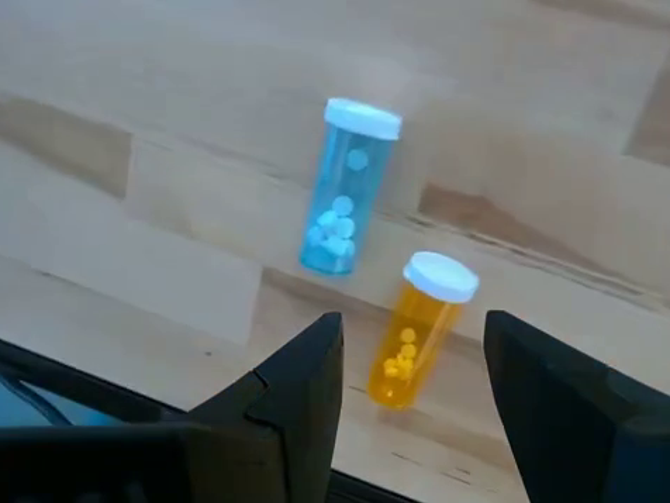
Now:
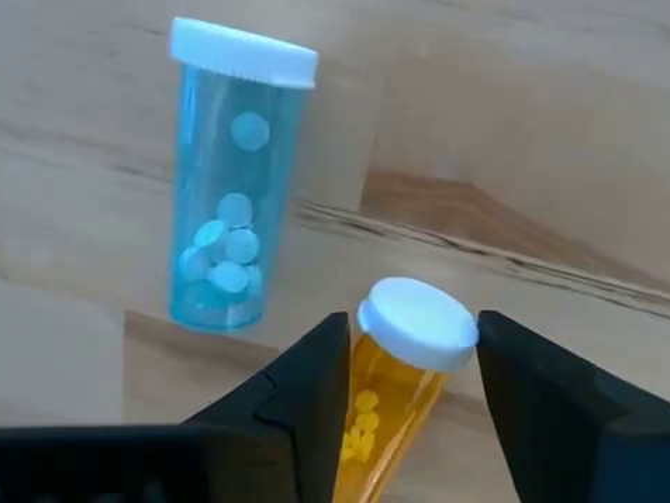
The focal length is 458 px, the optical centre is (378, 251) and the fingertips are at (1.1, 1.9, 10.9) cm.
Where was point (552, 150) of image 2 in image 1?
[537, 181]
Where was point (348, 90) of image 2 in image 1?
[417, 141]
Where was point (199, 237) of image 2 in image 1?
[320, 220]
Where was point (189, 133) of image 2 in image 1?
[325, 160]
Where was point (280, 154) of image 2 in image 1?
[374, 175]
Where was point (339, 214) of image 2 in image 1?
[405, 213]
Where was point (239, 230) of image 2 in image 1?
[344, 218]
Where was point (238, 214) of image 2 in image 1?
[344, 208]
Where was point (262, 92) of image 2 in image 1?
[369, 141]
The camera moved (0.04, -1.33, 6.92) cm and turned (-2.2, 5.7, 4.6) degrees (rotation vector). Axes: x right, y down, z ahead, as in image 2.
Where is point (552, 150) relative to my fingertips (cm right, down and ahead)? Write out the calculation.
In image 1: (537, 181)
Lens distortion: small
Without the rotation = (537, 181) rotated by (2.2, -5.7, -4.6) degrees = (482, 155)
Shift in x = 482 - 552 = -70 px
Pixels from centre = 482 - 378 = 104 px
Depth = (focal length · move right - pixels from centre · move ahead) / shift = (458 · 0.04 - 104 · 6.92) / (-70) = (18.32 - 719.68) / (-70) = -701.36 / (-70) = 10.0 cm
Right of the camera = (x - centre x) · depth / focal length = (552 - 378) · 10.0 / 458 = 3.8 cm
Down from the camera = (y - centre y) · depth / focal length = (150 - 251) · 10.0 / 458 = -2.2 cm
From the fingertips = (right, down, depth) - fingertips = (3.8, -2.2, 10.0) - (1.1, 1.9, 10.9) = (2.7, -4.1, -0.9) cm
Between the fingers? no
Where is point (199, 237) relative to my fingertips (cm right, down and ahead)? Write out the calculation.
In image 1: (320, 220)
Lens distortion: small
Without the rotation = (320, 220) rotated by (2.2, -5.7, -4.6) degrees = (270, 208)
Shift in x = 270 - 199 = 71 px
Pixels from centre = 270 - 378 = -108 px
Depth = (focal length · move right - pixels from centre · move ahead) / shift = (458 · 0.04 - (-108) · 6.92) / 71 = (18.32 - (-747.36)) / 71 = 765.68 / 71 = 10.8 cm
Right of the camera = (x - centre x) · depth / focal length = (199 - 378) · 10.8 / 458 = -4.2 cm
Down from the camera = (y - centre y) · depth / focal length = (237 - 251) · 10.8 / 458 = -0.3 cm
From the fingertips = (right, down, depth) - fingertips = (-4.2, -0.3, 10.8) - (1.1, 1.9, 10.9) = (-5.3, -2.2, -0.1) cm
Between the fingers? no
